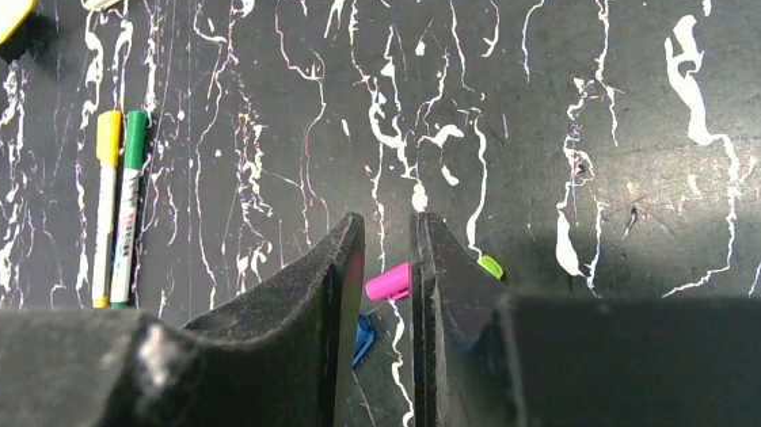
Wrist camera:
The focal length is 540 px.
For which would a laser rangefinder at the camera measure a longer light flight time: the pink cap at (391,285) or the green cap at (137,119)?
(A) the pink cap
(B) the green cap
Answer: B
The green cap at (137,119) would fall on which page of a book spread, left or right, if the image is printed mirrored?
(A) left
(B) right
Answer: B
Which way would a fan aimed from the pink cap at (391,285) at the green cap at (137,119) push the air, right or left as seen by the camera?
(A) left
(B) right
Answer: A
